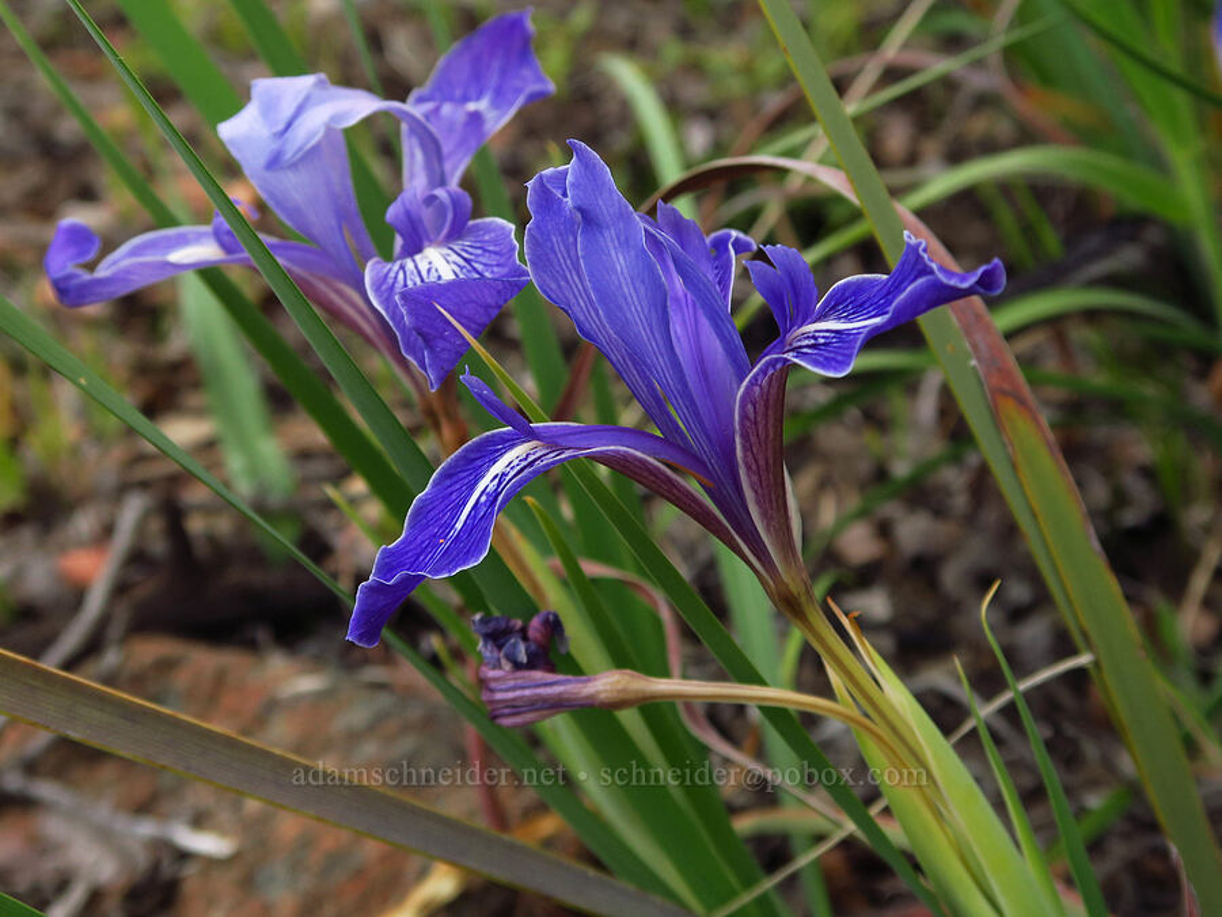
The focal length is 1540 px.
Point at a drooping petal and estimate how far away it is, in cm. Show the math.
Position in the image: (486, 493)
Edge pixels: (359, 591), (657, 436)
Span in pixels = √((657 − 359)² + (591 − 436)²) = 336 px
Actual span ≈ 3.6 cm
Distance = focal length × actual span ÷ span in pixels = 1540 × 3.6 ÷ 336 = 16.5 cm
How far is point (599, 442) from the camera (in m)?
0.169
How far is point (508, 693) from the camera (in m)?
0.179
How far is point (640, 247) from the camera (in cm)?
16.6
